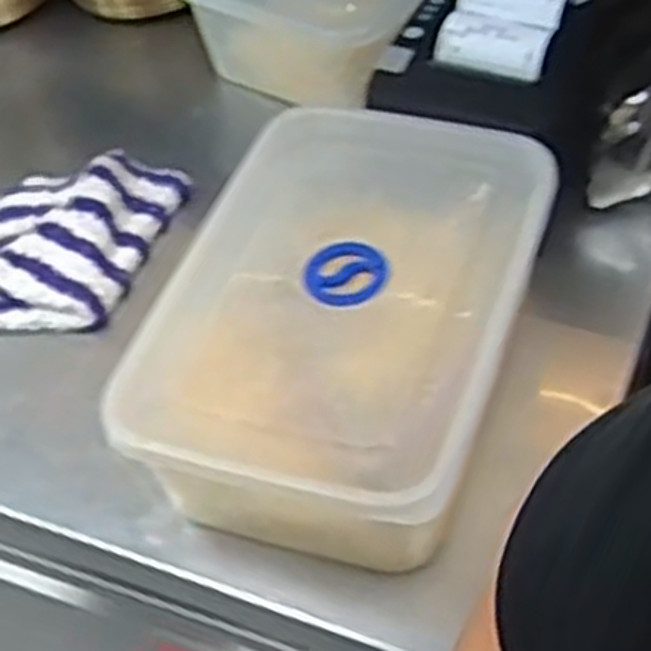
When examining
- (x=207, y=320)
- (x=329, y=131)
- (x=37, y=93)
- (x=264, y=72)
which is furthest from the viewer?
(x=37, y=93)

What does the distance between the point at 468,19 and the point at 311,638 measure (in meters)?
0.456

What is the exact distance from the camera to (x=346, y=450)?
2.121ft

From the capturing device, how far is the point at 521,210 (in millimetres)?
745

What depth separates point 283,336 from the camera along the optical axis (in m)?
0.699

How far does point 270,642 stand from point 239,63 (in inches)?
19.90

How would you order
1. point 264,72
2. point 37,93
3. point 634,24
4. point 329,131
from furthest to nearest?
point 37,93, point 264,72, point 634,24, point 329,131

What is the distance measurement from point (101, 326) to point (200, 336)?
19.5 centimetres

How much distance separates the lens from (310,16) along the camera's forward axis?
89.2cm

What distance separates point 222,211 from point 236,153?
0.335 metres

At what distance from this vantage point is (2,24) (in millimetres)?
1156

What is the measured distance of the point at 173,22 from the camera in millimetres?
1129

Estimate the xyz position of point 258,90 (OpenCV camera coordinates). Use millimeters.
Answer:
(-60, -212, 1024)

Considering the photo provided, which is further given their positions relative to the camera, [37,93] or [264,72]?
[37,93]

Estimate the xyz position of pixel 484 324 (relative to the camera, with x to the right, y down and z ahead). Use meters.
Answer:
(0.098, -0.001, 0.698)

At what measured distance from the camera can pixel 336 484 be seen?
2.052ft

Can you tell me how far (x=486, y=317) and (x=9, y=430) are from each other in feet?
1.128

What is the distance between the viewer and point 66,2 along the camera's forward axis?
1.146m

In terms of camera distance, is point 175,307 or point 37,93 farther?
point 37,93

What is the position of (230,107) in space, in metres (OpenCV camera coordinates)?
(-0.087, -0.202, 1.056)

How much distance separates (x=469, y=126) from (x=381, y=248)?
11.5 centimetres

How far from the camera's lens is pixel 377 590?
2.350ft

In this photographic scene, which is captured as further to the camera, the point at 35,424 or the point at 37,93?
the point at 37,93
